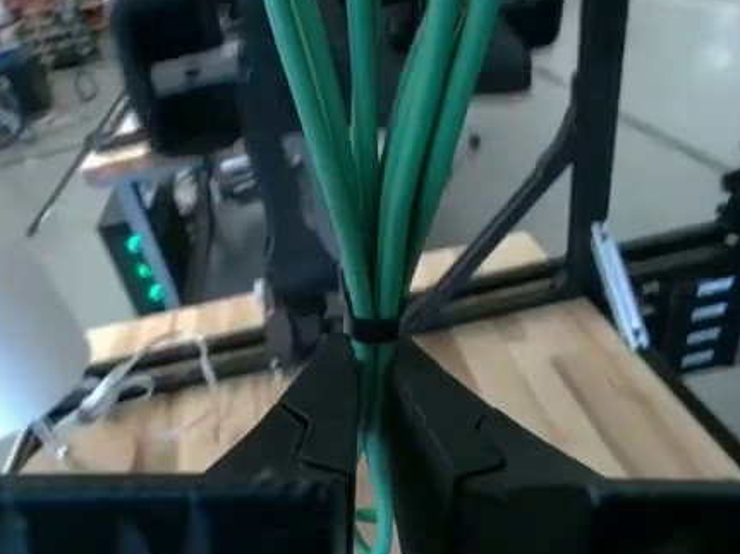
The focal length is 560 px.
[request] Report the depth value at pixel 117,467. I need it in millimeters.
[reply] ~583 mm.
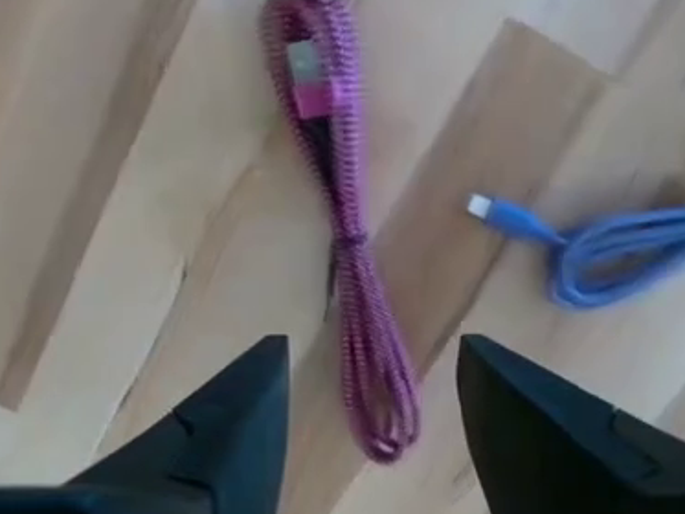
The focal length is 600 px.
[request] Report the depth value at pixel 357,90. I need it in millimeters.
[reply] ~185 mm.
